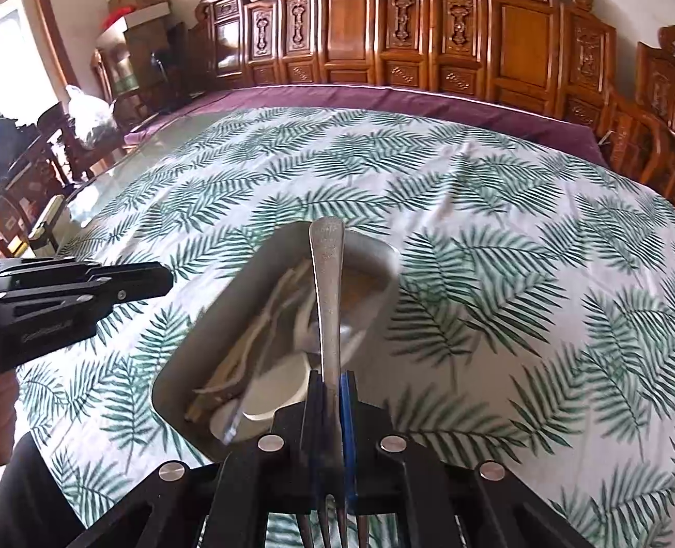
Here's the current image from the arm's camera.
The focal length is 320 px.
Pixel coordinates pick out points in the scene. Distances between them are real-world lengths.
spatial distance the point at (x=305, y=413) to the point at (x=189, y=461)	7.4 inches.
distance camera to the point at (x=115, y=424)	8.9 inches.
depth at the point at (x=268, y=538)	6.3 inches.
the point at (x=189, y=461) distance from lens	8.0 inches.
